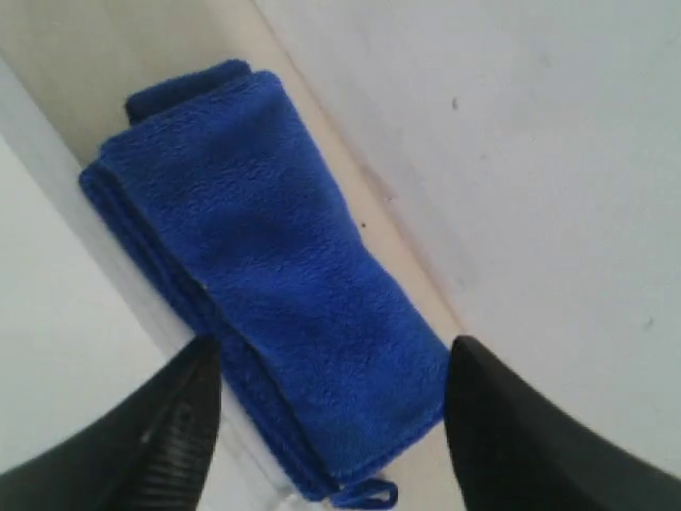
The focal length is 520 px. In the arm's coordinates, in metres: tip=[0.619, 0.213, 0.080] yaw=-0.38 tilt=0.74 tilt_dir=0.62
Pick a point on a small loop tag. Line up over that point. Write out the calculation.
Small loop tag: pixel (367, 495)
Where the gripper would land: (243, 369)
Error right in the picture ≈ 0.061 m
Error up in the picture ≈ -0.048 m
Picture right, in the arm's axes = (cos(yaw), sin(yaw)) = (cos(-0.38), sin(-0.38)) = (0.929, -0.371)
Picture up, in the arm's axes = (-sin(yaw), cos(yaw)) = (0.371, 0.929)
Move = error right × picture right + error up × picture up = 0.061 × (0.929, -0.371) + (-0.048) × (0.371, 0.929) = (0.039, -0.067) m
Target = tip + move = (0.619, 0.213) + (0.039, -0.067) = (0.658, 0.146) m
Length of the move = √(0.039² + (-0.067)²) = 0.078 m
Lined up already (within 0.02 m)? 0.078 ≥ 0.02, so no
